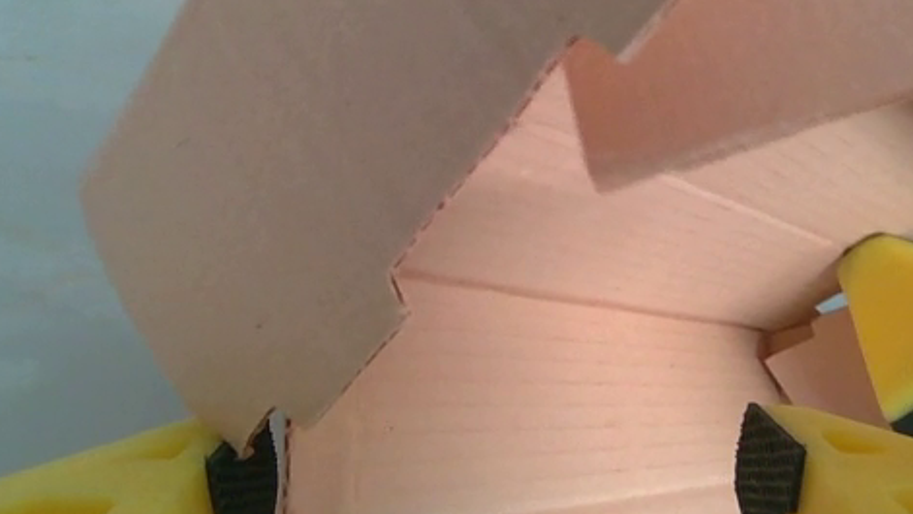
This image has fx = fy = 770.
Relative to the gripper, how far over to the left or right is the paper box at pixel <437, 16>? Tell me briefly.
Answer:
Best guess: 6 millimeters to the left.
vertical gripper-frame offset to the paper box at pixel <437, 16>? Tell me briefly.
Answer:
Estimate: 57 millimeters up.
